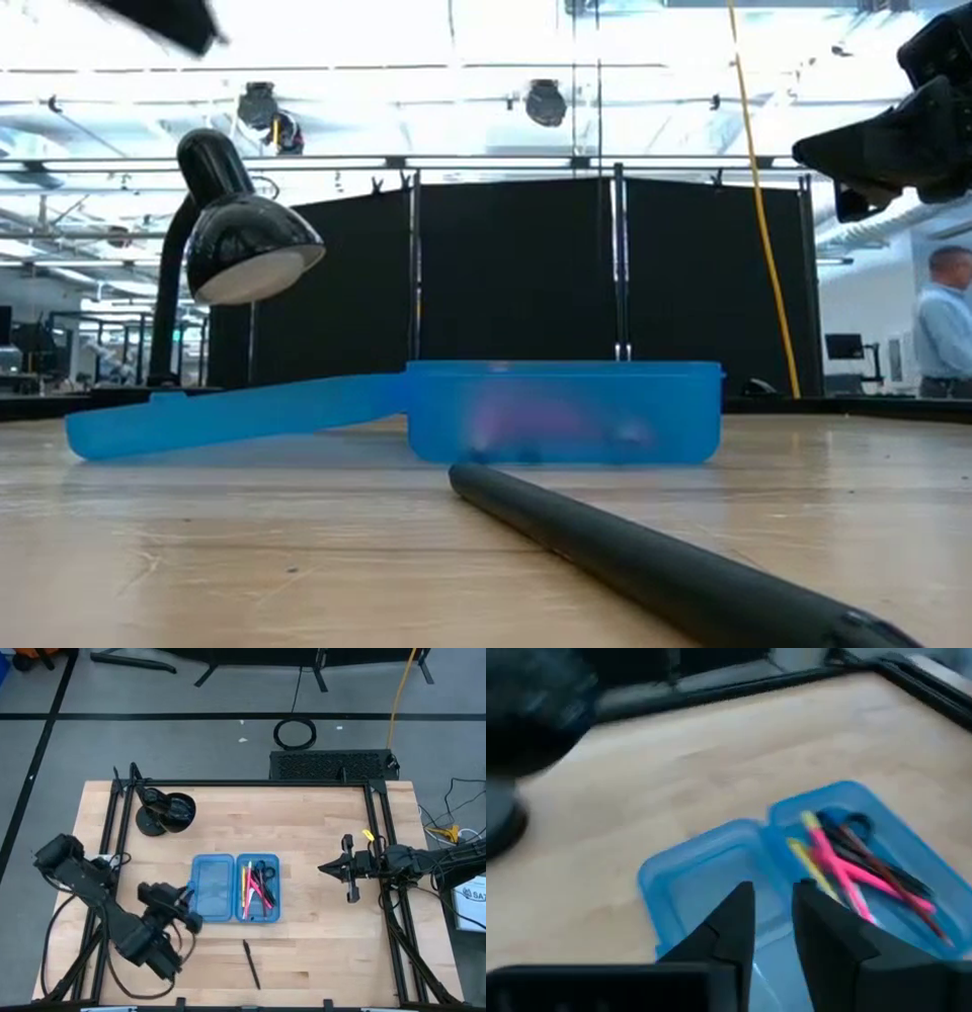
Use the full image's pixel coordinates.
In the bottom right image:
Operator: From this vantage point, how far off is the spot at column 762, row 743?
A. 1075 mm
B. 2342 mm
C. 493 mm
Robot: C
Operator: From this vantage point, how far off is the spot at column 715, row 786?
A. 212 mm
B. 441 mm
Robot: B
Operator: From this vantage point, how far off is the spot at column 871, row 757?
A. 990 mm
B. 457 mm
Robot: B
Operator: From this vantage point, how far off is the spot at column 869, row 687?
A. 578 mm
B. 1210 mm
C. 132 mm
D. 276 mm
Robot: A
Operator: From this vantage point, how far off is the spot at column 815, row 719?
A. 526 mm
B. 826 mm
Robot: A
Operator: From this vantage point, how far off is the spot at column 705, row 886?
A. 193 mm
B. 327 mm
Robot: B
